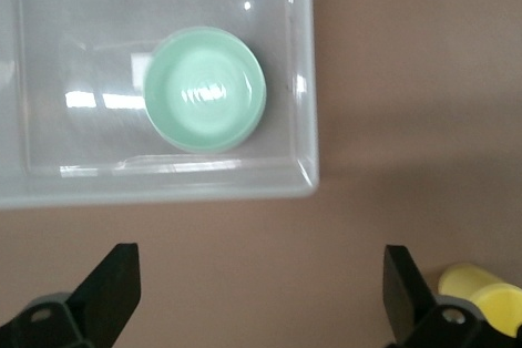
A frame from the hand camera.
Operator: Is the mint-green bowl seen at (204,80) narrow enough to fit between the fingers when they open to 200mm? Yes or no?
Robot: yes
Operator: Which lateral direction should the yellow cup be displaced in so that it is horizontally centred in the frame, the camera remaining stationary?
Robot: left
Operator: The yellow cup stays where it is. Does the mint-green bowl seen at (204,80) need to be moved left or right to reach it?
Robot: right
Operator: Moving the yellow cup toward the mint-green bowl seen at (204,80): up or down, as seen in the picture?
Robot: up
